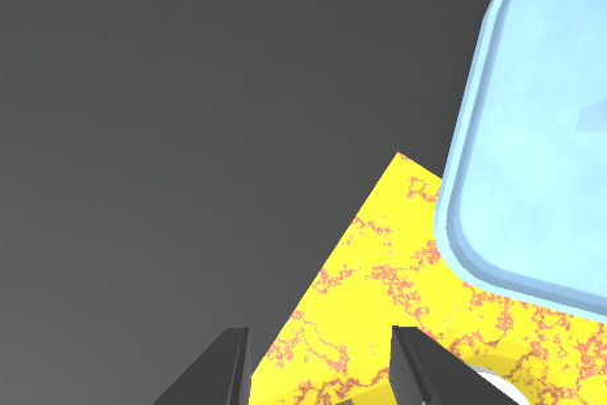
The tray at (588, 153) lies ahead of the gripper tips, along the gripper axis, by 29.0 cm.
Aiming the tool tip at the tray without moving forward requires 25.7 cm right and 0.6 cm up.
Measured from the camera, the spot at (80, 176) is 40.9 cm away.
Centering the tool tip on the spot at (129, 349) calls for a sideways translation of 14.8 cm left.
The sideways correction needed to align the end effector with the spot at (80, 176) is 19.6 cm left.
